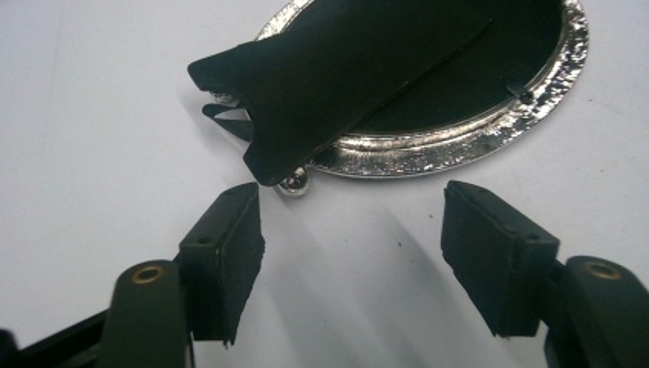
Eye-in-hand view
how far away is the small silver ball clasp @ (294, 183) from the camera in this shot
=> roughly 11.9 cm
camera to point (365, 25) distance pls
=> roughly 14.5 cm
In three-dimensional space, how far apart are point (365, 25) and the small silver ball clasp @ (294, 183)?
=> roughly 7.9 cm
